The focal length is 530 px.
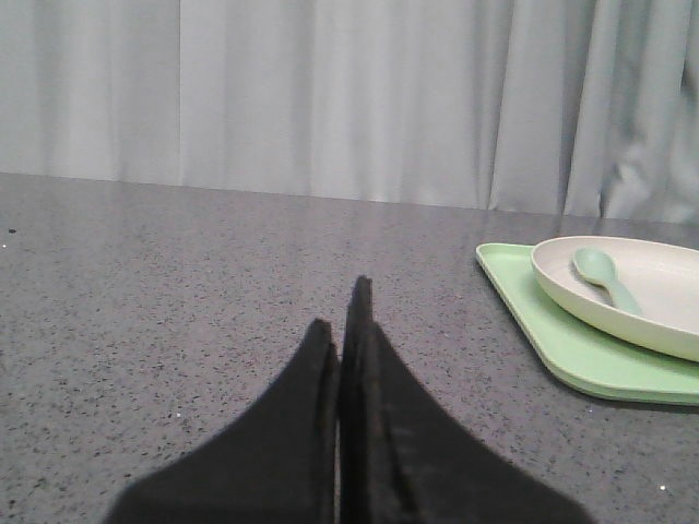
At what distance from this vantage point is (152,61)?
2.327 feet

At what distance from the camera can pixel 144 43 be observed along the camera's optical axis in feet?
2.305

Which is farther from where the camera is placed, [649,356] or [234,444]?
[649,356]

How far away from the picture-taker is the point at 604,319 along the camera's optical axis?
37.4 cm

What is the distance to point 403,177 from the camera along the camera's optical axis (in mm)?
765

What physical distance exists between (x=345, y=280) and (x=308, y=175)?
331 millimetres

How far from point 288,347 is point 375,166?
0.453m

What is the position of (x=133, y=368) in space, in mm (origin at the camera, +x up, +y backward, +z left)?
(-76, -312, 126)

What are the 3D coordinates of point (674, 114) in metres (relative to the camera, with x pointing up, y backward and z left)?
(0.170, -0.742, -0.445)

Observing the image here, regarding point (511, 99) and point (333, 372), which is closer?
point (333, 372)

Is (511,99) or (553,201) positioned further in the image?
(553,201)

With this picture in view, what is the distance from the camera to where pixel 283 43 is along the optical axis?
70.5 cm

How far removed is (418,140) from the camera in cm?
74.7

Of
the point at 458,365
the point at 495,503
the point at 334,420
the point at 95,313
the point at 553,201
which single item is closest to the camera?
the point at 495,503

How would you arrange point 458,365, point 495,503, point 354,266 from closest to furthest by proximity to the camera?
1. point 495,503
2. point 458,365
3. point 354,266

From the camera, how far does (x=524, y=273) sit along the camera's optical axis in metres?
0.522

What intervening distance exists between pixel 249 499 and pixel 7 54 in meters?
0.831

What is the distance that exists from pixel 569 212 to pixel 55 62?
73.7 centimetres

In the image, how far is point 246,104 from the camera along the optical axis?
0.729 m

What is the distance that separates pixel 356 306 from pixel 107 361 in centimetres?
24.3

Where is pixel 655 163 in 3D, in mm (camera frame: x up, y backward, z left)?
(105, -761, -430)

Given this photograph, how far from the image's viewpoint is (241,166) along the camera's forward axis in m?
0.758

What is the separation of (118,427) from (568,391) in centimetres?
25.2
